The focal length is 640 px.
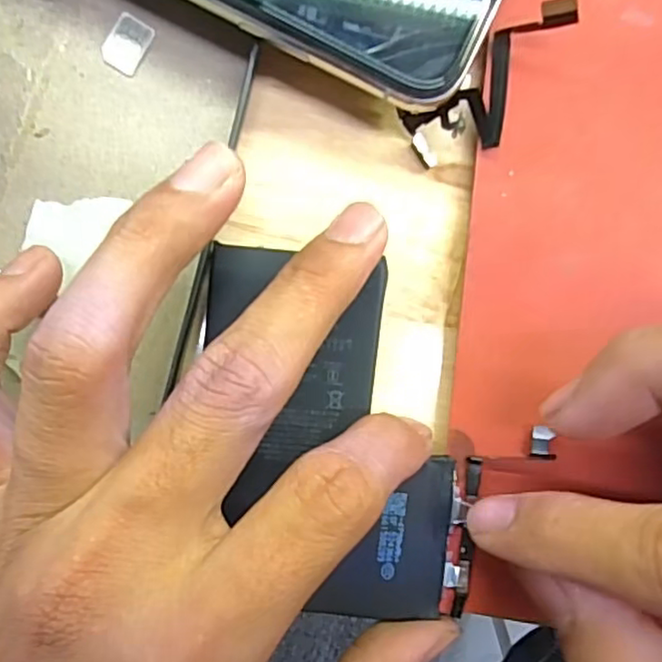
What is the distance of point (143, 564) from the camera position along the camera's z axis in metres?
0.110

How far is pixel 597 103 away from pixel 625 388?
79mm

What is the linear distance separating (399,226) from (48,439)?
0.101 metres

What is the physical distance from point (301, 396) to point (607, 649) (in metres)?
0.086

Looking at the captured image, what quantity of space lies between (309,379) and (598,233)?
81mm

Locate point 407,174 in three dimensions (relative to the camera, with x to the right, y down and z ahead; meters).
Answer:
(0.019, -0.039, 0.170)

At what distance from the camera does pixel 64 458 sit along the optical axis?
11.3cm

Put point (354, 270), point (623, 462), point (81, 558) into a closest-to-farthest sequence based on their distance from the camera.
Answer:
point (81, 558), point (354, 270), point (623, 462)

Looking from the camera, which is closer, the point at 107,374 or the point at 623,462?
the point at 107,374

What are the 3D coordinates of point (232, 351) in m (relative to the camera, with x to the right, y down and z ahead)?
(-0.019, 0.004, 0.124)

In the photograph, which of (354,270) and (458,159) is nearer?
(354,270)

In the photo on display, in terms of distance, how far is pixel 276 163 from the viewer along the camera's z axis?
16.7cm

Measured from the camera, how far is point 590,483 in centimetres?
16.1

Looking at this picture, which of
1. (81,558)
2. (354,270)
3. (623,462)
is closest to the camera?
(81,558)

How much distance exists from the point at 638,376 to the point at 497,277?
0.049m

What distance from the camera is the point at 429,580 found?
15.7 cm

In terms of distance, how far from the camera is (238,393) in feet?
0.393

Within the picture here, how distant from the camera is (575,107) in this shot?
0.167 meters

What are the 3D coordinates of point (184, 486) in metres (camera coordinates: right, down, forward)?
(-0.027, 0.029, 0.114)

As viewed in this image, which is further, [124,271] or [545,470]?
[545,470]

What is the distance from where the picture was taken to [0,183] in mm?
156

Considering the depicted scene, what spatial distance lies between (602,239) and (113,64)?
0.418 feet

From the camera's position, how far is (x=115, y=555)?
0.109 metres
